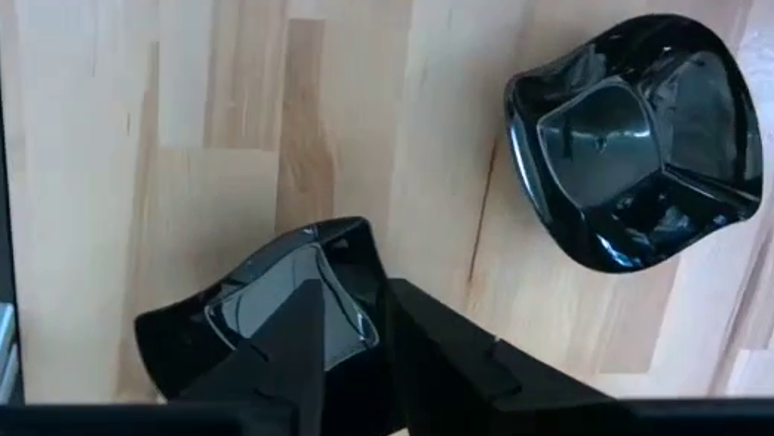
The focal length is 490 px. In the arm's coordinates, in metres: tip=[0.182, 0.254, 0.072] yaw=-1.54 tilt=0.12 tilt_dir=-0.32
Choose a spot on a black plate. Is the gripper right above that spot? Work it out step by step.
Black plate: at (633, 129)
Going straight down, the gripper lands at: (347, 248)
Offset right in the picture: about 0.105 m
Offset up in the picture: about 0.036 m
Picture right, in the arm's axes = (cos(yaw), sin(yaw)) = (cos(-1.54), sin(-1.54)) = (0.031, -1.000)
Picture up, in the arm's axes = (-sin(yaw), cos(yaw)) = (1.000, 0.031)
Move = offset right * picture right + offset up * picture up = 0.105 * (0.031, -1.000) + 0.036 * (1.000, 0.031) = (0.039, -0.104) m
Target = tip + move = (0.182, 0.254) + (0.039, -0.104) = (0.221, 0.150) m
Distance to move = sqrt(0.039^2 + (-0.104)^2) = 0.111 m
Lined up (within 0.02 m)? 0.111 >= 0.02, so no
